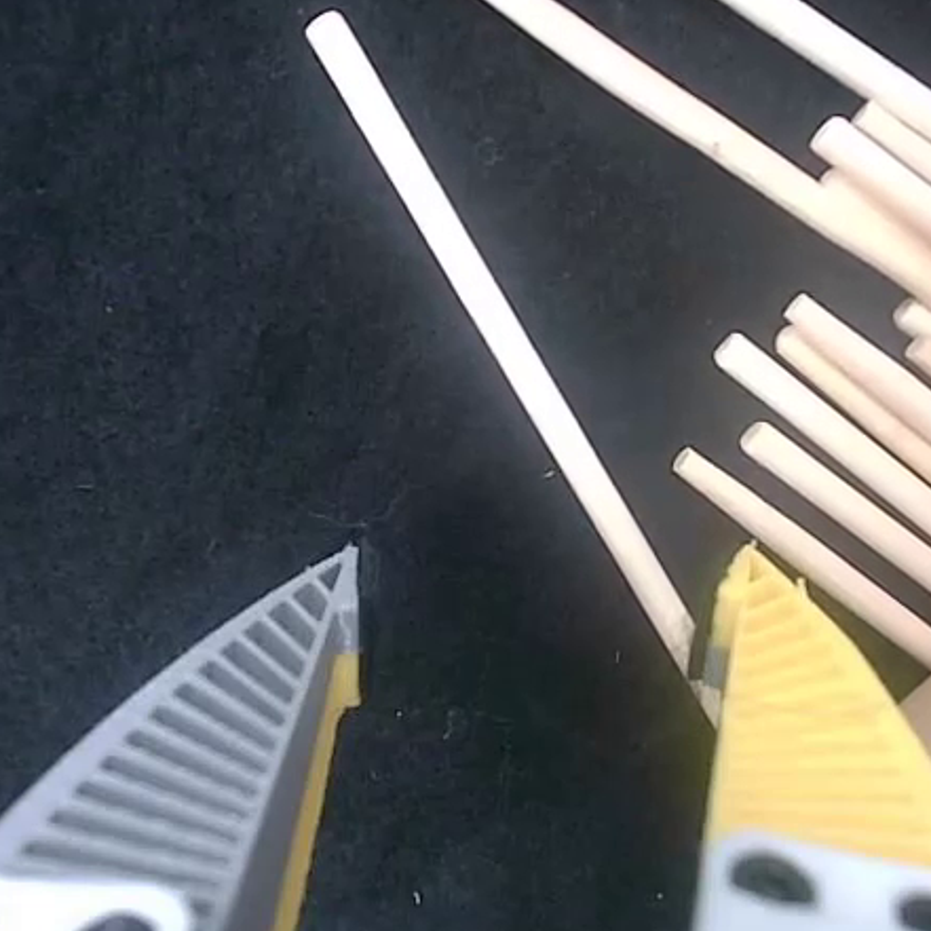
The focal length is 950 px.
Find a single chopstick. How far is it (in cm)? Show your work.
Location: (495, 328)
Edges: (318, 16), (689, 650)
Apparent size = √((689 - 318)² + (650 - 16)²) = 735 px
Real size ≈ 11.0 cm
Depth = focal length × real size / apparent size = 950 × 11.0 / 735 = 14.2 cm
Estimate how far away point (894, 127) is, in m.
0.14
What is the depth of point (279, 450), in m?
0.14
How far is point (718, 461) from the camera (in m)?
0.15
